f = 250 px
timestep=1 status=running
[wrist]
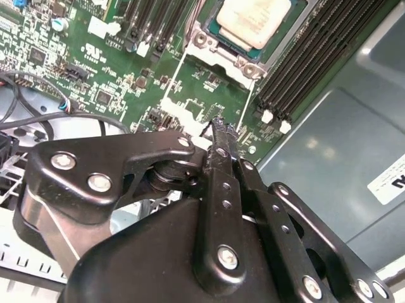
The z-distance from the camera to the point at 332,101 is 20.5 centimetres.
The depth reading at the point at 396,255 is 11.1 centimetres.
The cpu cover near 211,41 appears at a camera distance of 19.3 centimetres.
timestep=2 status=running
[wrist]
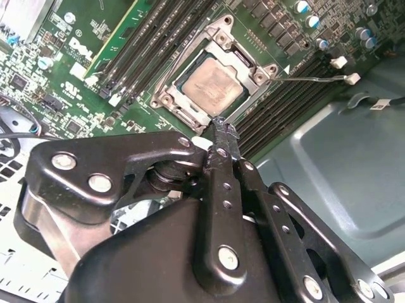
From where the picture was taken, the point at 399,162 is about 15.5 centimetres away.
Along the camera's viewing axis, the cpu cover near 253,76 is 21.6 centimetres out.
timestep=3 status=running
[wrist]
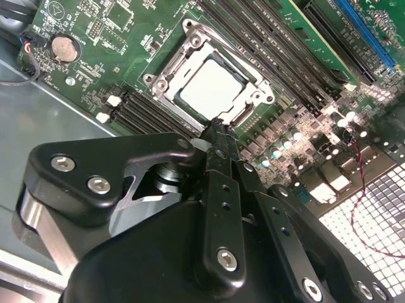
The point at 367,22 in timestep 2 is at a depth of 19.8 centimetres.
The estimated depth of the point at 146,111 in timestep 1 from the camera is 22.8 centimetres.
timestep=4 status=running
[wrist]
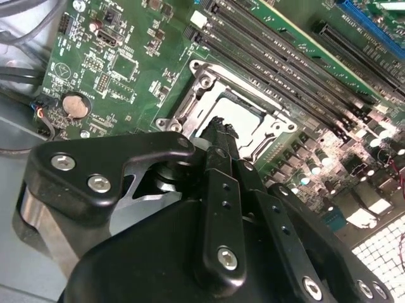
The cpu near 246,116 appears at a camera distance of 19.9 centimetres.
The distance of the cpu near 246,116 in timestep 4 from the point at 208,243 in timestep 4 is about 14.8 centimetres.
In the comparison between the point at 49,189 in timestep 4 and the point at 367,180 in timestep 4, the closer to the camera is the point at 49,189 in timestep 4.
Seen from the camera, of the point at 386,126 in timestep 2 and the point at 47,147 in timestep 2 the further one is the point at 386,126 in timestep 2.
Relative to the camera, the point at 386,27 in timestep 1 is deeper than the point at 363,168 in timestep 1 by 3.5 centimetres.
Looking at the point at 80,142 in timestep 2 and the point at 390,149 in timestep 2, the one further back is the point at 390,149 in timestep 2.
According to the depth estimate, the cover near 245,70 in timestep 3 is 21.3 centimetres from the camera.
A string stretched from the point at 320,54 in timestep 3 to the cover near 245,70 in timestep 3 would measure 5.9 centimetres.
